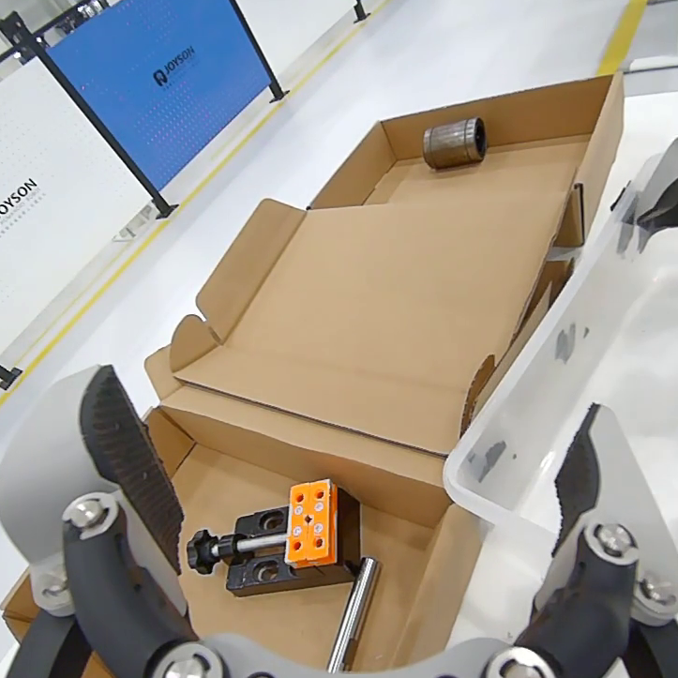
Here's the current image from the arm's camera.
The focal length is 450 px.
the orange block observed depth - 12.3 inches
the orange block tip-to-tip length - 2.2 inches
